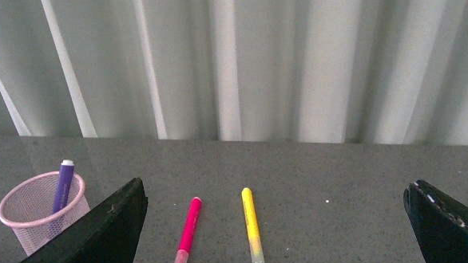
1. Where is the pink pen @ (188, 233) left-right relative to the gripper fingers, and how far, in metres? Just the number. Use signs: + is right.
-0.085
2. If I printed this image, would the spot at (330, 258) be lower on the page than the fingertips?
yes
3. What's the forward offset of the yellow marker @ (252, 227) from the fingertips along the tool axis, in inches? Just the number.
8.9
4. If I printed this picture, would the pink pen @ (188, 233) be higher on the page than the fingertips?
no
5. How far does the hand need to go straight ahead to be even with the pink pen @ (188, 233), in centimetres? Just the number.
21.9
